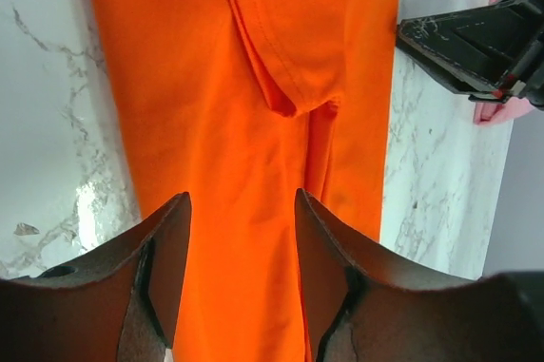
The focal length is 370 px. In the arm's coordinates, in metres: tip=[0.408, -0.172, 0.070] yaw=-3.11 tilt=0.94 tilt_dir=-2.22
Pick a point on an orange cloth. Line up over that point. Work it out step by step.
Orange cloth: pixel (246, 35)
Going straight down, the gripper lands at: (177, 178)
Gap right in the picture ≈ 0.040 m
Gap up in the picture ≈ 0.071 m
Picture right, in the arm's axes = (cos(yaw), sin(yaw)) = (cos(-3.11), sin(-3.11)) = (-1.000, -0.032)
Picture up, in the arm's axes = (-sin(yaw), cos(yaw)) = (0.032, -1.000)
Move = gap right × picture right + gap up × picture up = 0.040 × (-1.000, -0.032) + 0.071 × (0.032, -1.000) = (-0.038, -0.072) m
New position = tip + move = (0.408, -0.172) + (-0.038, -0.072) = (0.370, -0.244) m
Distance to move = √((-0.038)² + (-0.072)²) = 0.081 m
Already lined up (within 0.02 m)? 0.081 ≥ 0.02, so no
